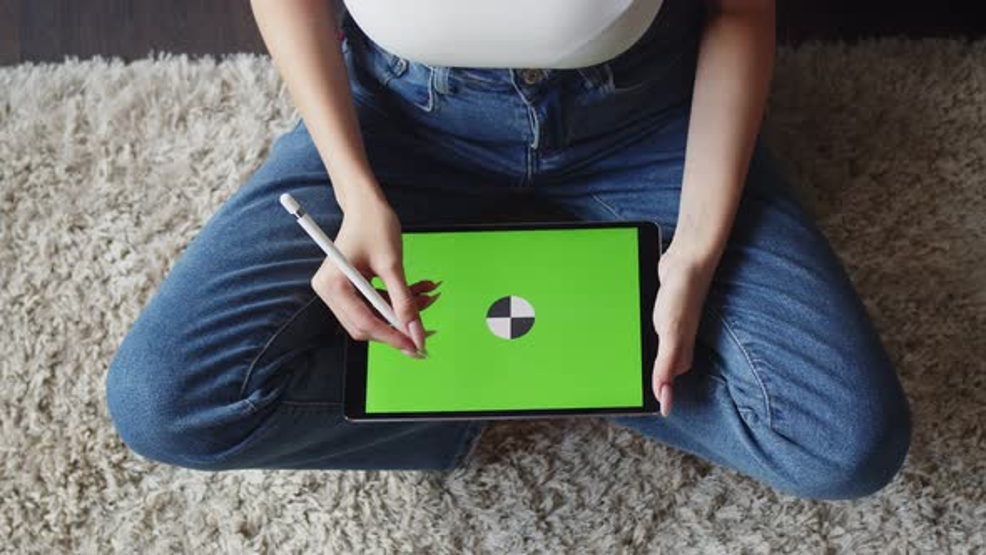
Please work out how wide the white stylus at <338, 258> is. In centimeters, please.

1 centimeter.

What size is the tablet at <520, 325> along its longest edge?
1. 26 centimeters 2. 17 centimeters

1. 26 centimeters

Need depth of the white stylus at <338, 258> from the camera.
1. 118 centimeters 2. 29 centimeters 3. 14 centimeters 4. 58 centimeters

1. 118 centimeters

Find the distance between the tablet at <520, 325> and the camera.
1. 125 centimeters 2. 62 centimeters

1. 125 centimeters

